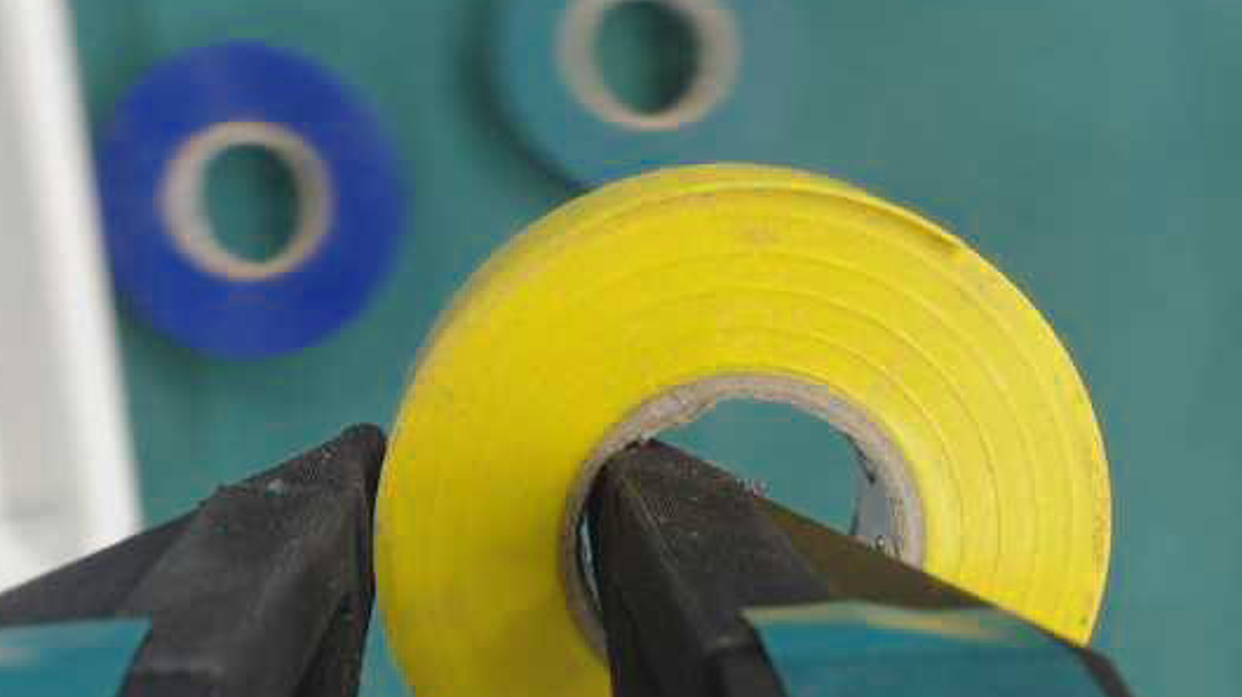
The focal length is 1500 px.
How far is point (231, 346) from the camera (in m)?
0.36
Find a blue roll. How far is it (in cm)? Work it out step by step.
Pixel: (221, 95)
Edge pixels: (237, 43), (270, 354)
Span in the image = sqrt((270 - 237)**2 + (354 - 43)**2) = 313 px
Real span ~ 7.4 cm
Distance from the camera = focal length * real span / span in the image = 1500 * 7.4 / 313 = 35.5 cm
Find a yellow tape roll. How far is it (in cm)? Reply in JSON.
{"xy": [665, 294], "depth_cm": 13.5}
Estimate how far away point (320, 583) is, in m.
0.12
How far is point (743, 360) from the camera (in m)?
0.14
